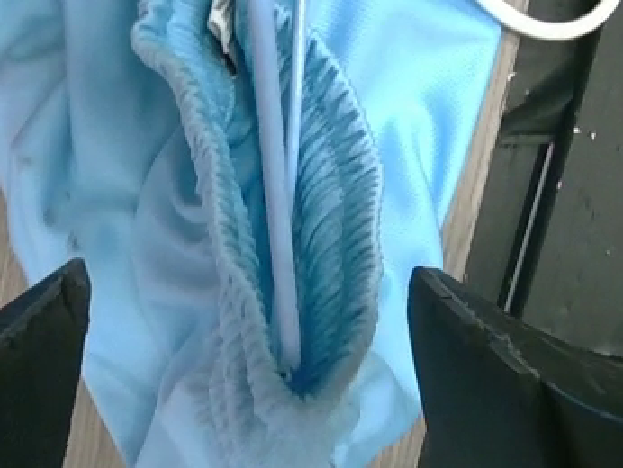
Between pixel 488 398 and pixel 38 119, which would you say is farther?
pixel 38 119

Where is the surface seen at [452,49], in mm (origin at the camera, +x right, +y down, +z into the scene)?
(53, -69, 264)

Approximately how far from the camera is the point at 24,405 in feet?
0.340

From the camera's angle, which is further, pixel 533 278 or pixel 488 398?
pixel 533 278

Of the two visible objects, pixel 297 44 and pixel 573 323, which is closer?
pixel 297 44

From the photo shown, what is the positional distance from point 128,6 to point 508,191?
6.55 inches

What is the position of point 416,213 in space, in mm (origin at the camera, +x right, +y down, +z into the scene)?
(40, -8, 273)

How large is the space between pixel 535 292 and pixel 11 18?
0.765 ft

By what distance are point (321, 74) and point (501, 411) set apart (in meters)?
0.134

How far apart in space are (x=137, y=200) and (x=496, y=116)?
0.145 metres

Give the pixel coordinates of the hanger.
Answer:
(263, 116)

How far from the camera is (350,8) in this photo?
25.0 centimetres

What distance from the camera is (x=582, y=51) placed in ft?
0.930

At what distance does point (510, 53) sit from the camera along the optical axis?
0.281 metres

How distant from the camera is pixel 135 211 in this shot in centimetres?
24.5

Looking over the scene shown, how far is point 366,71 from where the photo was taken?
264 mm

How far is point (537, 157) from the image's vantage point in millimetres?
292

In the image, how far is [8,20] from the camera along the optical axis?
0.849 ft
